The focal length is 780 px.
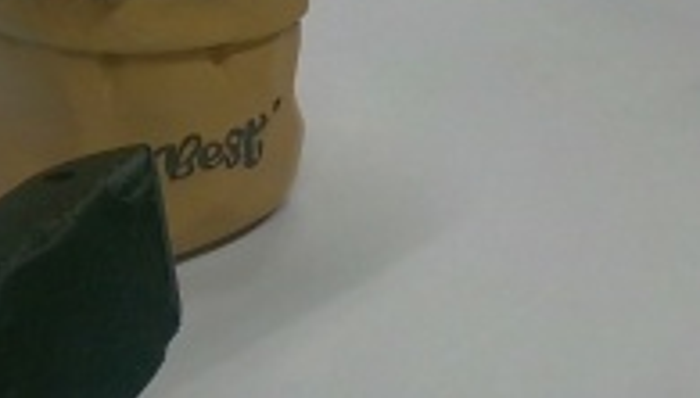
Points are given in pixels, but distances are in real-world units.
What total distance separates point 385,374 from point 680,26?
0.325 metres

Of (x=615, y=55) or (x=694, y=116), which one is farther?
(x=615, y=55)

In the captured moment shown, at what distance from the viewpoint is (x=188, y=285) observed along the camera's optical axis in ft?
0.668

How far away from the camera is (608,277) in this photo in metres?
0.220

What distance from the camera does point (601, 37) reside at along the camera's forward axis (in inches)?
15.19

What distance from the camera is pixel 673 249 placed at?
0.771 ft

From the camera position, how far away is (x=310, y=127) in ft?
0.903

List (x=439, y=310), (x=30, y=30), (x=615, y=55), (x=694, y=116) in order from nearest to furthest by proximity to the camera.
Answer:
(x=30, y=30), (x=439, y=310), (x=694, y=116), (x=615, y=55)

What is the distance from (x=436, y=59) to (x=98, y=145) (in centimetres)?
18.6

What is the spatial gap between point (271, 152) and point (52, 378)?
140 millimetres

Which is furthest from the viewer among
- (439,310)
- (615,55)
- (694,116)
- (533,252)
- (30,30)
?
(615,55)

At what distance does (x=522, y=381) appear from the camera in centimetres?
18.4

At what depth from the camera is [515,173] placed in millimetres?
264

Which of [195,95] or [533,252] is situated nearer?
[195,95]

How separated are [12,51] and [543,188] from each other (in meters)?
0.160

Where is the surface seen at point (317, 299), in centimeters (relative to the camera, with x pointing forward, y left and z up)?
(20.3, 0.7, -2.6)

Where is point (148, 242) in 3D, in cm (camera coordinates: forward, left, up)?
(8.6, 2.0, -0.5)

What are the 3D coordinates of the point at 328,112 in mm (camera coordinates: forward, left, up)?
(285, 6, 31)

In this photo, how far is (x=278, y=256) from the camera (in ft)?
0.709

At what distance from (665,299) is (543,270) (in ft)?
0.120

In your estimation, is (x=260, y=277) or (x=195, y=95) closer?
(x=195, y=95)

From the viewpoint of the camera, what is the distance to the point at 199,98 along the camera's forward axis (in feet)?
0.604

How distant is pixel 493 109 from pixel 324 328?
14.1 centimetres
